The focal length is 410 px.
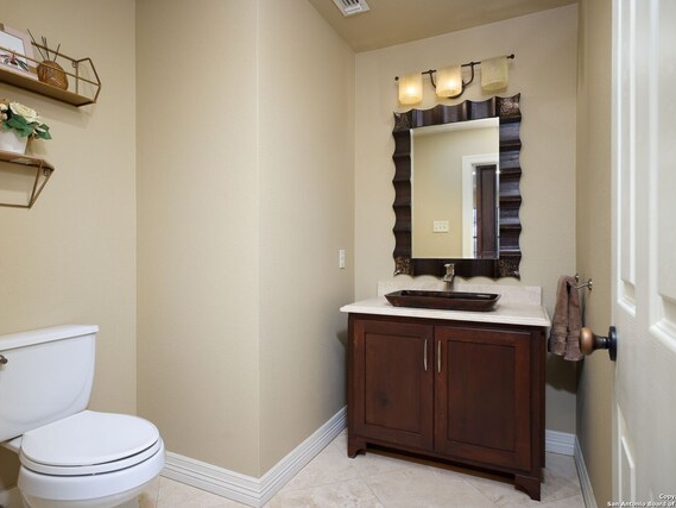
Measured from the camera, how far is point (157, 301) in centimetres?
220

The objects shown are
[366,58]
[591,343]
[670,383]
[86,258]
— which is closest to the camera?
[670,383]

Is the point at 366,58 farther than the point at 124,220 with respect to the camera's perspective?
Yes

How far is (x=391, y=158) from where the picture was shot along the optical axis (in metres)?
2.81

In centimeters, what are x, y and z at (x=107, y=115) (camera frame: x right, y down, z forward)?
(-121, -73, 212)

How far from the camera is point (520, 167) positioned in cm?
249

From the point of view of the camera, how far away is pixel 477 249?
2575 mm

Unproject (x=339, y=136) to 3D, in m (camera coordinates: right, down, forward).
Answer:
(0.01, -0.78, 2.70)

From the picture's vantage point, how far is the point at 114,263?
7.07 ft

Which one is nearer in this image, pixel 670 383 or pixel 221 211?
pixel 670 383

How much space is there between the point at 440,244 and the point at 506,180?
55 centimetres

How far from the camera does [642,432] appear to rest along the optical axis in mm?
588

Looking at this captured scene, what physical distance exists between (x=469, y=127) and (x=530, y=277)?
3.27 ft

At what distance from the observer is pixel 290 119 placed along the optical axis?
2176 millimetres

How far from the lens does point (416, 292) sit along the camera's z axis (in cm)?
260

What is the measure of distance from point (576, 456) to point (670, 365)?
7.44 ft

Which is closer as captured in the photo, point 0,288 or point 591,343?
point 591,343

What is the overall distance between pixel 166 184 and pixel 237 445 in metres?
1.39

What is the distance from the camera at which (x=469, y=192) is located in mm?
2584

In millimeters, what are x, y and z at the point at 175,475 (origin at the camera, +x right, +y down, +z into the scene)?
(-859, 1166, 2128)

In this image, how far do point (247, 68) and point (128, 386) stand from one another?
1.80 m

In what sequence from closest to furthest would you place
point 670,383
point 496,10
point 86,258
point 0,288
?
1. point 670,383
2. point 0,288
3. point 86,258
4. point 496,10

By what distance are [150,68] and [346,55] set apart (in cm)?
128
